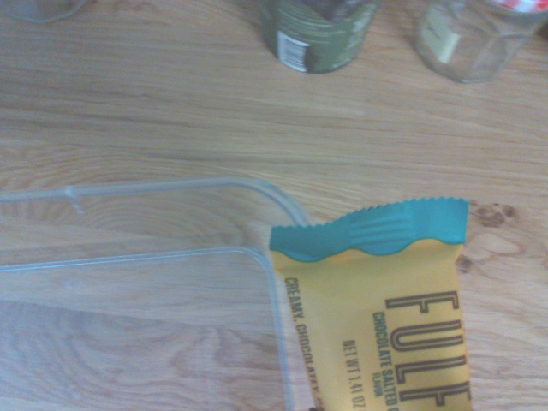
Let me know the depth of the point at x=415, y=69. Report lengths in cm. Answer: approximately 36.7cm
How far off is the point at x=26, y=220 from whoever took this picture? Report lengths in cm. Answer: approximately 31.5cm
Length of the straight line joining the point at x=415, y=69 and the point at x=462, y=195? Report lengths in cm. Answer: approximately 9.6cm
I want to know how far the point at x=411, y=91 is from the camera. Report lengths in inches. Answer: approximately 14.2in
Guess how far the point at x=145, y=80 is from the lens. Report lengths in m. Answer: approximately 0.350m
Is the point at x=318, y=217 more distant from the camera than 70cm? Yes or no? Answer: no
